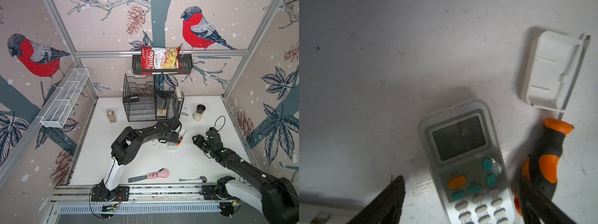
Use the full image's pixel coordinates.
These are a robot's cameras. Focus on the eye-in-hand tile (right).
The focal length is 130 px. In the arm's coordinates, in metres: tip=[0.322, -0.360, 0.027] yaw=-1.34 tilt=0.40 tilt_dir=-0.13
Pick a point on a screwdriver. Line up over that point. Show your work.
Screwdriver: pixel (547, 155)
Spot straight below the gripper: (458, 179)
Error right in the image ≈ 0.072 m
Error up in the image ≈ 0.015 m
Image right, in the arm's axes = (cos(yaw), sin(yaw)) = (cos(-1.34), sin(-1.34)) = (0.229, -0.973)
Image up, in the arm's axes = (-sin(yaw), cos(yaw)) = (0.973, 0.229)
Move = error right × image right + error up × image up = 0.072 × (0.229, -0.973) + 0.015 × (0.973, 0.229) = (0.031, -0.067) m
Goal = tip + move = (0.322, -0.360) + (0.031, -0.067) = (0.353, -0.427) m
Distance to move = √(0.031² + (-0.067)²) = 0.074 m
Lined up before the move (within 0.02 m)? 0.074 ≥ 0.02, so no
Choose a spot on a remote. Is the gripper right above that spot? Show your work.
Remote: pixel (465, 161)
Spot straight below the gripper: (458, 179)
Error right in the image ≈ 0.005 m
Error up in the image ≈ 0.014 m
Image right, in the arm's axes = (cos(yaw), sin(yaw)) = (cos(-1.34), sin(-1.34)) = (0.229, -0.973)
Image up, in the arm's axes = (-sin(yaw), cos(yaw)) = (0.973, 0.229)
Move = error right × image right + error up × image up = 0.005 × (0.229, -0.973) + 0.014 × (0.973, 0.229) = (0.015, -0.002) m
Goal = tip + move = (0.322, -0.360) + (0.015, -0.002) = (0.337, -0.362) m
Distance to move = √(0.015² + (-0.002)²) = 0.015 m
Lined up (within 0.02 m)? 0.015 < 0.02, so yes
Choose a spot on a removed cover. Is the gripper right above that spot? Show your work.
Removed cover: pixel (543, 71)
Spot straight below the gripper: (458, 179)
Error right in the image ≈ 0.075 m
Error up in the image ≈ 0.080 m
Image right, in the arm's axes = (cos(yaw), sin(yaw)) = (cos(-1.34), sin(-1.34)) = (0.229, -0.973)
Image up, in the arm's axes = (-sin(yaw), cos(yaw)) = (0.973, 0.229)
Move = error right × image right + error up × image up = 0.075 × (0.229, -0.973) + 0.080 × (0.973, 0.229) = (0.095, -0.055) m
Goal = tip + move = (0.322, -0.360) + (0.095, -0.055) = (0.417, -0.415) m
Distance to move = √(0.095² + (-0.055)²) = 0.110 m
Lined up (within 0.02 m)? 0.110 ≥ 0.02, so no
